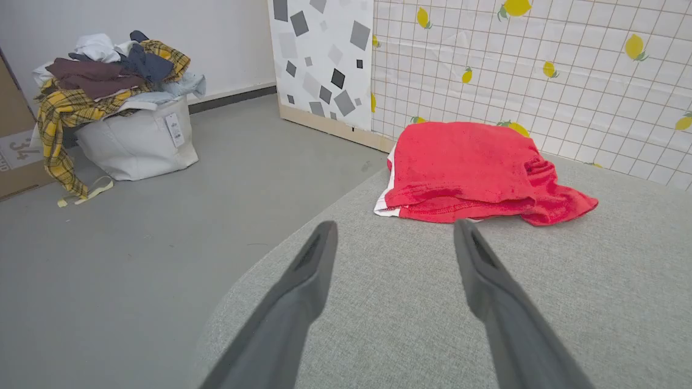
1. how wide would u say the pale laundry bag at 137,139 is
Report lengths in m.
0.219
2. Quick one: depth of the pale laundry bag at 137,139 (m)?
0.934
